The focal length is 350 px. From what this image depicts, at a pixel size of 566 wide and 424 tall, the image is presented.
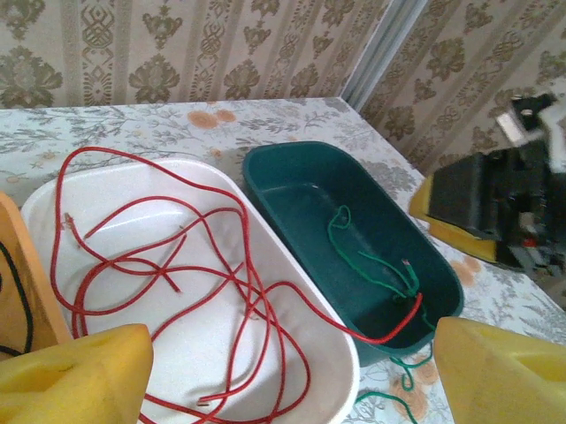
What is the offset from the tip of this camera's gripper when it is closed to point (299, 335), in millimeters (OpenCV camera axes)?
(9, 68, 192)

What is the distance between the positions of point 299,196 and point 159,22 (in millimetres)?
263

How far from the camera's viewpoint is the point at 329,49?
0.60 m

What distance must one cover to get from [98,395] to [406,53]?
2.346 ft

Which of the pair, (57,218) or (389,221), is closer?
(57,218)

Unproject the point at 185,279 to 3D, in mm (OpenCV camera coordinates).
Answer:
(-88, 59, 301)

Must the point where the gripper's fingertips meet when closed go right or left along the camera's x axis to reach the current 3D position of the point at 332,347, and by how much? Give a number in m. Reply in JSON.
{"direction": "right", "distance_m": 0.034}

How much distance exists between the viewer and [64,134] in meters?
0.36

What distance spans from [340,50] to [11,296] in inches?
23.61

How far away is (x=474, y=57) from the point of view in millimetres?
561

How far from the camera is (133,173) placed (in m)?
0.28

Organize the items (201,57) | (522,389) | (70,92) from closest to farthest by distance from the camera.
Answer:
(522,389) → (70,92) → (201,57)

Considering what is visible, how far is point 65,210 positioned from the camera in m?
0.26

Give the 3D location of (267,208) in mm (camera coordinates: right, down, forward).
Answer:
(-16, -3, 306)

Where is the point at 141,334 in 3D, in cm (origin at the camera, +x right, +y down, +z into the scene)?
(-3.8, 3.2, 9.0)

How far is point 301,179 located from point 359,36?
0.35m

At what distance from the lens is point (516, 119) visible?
0.26 m

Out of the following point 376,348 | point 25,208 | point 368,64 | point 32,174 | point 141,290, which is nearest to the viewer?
point 25,208

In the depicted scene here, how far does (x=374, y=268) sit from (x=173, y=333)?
234 millimetres

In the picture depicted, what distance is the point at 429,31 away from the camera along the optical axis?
1.978 ft

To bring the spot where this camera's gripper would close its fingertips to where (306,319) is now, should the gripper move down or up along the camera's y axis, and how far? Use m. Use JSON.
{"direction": "down", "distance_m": 0.052}

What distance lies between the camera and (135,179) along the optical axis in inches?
11.43

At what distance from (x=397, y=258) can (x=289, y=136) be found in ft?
0.81

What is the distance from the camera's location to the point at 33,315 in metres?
0.23

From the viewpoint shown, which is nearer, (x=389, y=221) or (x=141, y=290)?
(x=141, y=290)

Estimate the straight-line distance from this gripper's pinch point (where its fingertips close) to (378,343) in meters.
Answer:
0.18

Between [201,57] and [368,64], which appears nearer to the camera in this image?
[201,57]
